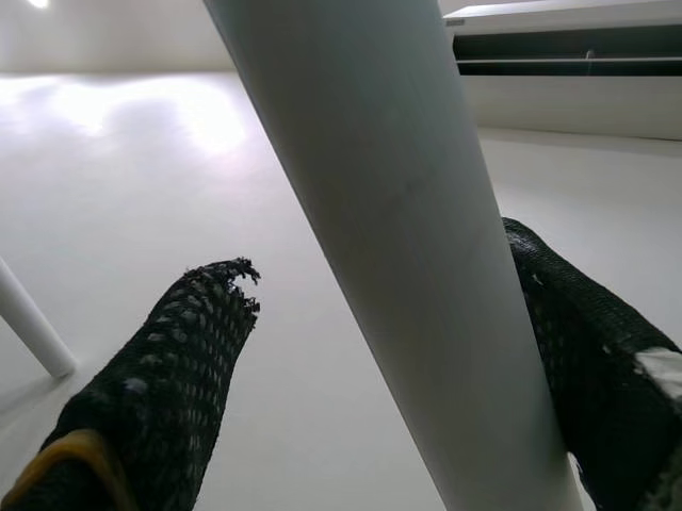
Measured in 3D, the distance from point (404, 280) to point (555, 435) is 0.039 meters.
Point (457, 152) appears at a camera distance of 0.062 meters.
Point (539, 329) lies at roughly 0.070 meters from the camera.
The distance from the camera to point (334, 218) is 0.061 meters.
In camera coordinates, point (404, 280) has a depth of 0.062 meters.
